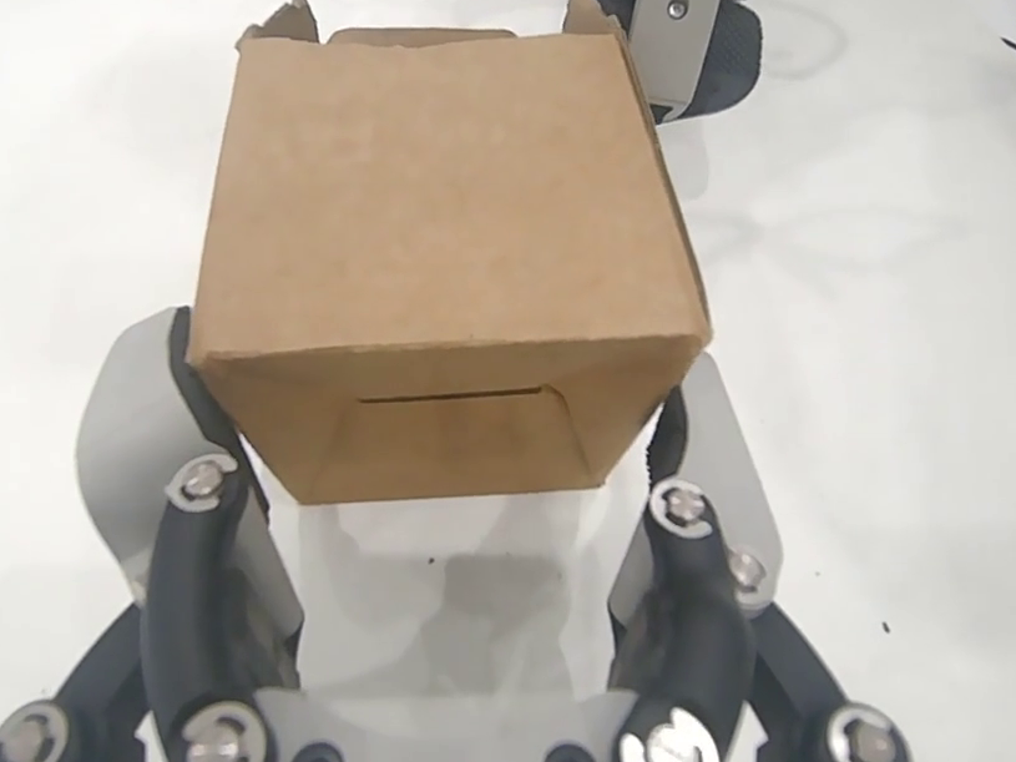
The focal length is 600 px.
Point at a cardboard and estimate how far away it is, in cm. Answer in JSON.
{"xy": [453, 286], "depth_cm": 9.1}
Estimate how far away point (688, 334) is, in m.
0.09
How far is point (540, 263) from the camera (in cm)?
9.4
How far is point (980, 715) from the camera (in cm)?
13.0
